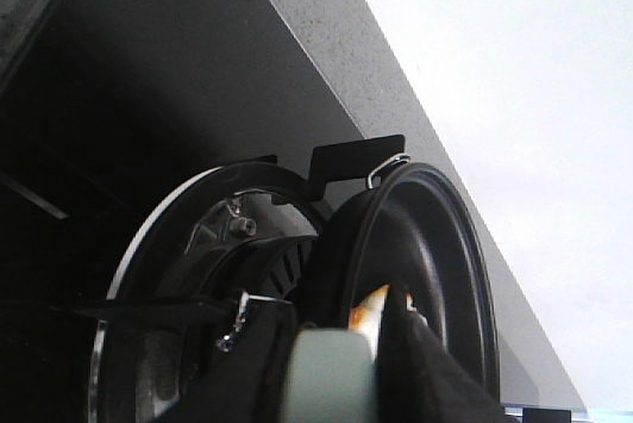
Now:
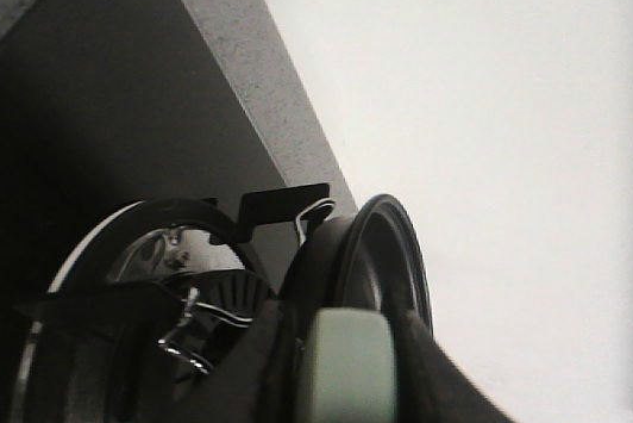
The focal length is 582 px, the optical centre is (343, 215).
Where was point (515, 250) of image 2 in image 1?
[614, 172]
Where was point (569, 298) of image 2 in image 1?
out of view
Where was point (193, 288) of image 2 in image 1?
[243, 292]
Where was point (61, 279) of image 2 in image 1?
[122, 268]
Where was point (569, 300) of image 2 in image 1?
out of view
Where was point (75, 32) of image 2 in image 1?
[113, 1]
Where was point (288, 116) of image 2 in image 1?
[355, 48]
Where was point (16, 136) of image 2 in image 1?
[62, 127]
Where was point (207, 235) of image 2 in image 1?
[271, 198]
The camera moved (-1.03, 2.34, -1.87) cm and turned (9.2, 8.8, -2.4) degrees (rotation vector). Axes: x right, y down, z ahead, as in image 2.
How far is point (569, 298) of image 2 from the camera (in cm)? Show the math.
Match in image 1: out of view, so can't triangulate
Estimated depth ≈ 61.8 cm
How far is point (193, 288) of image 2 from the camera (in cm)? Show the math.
Match in image 1: (243, 292)
Lens distortion: small
With the camera's turn undone = (243, 292) rotated by (-9.2, -8.8, 2.4) degrees = (137, 389)
Parallax in y = 389 − 288 = 101 px
Pixels from centre = 389 − 215 = 174 px
Depth = (focal length × move down − pixels from centre × move ahead) / parallax = (582 × 2.34 − 174 × (-1.87)) / 101 = (1361.88 − (-325.38)) / 101 = 1687.26 / 101 = 16.7 cm
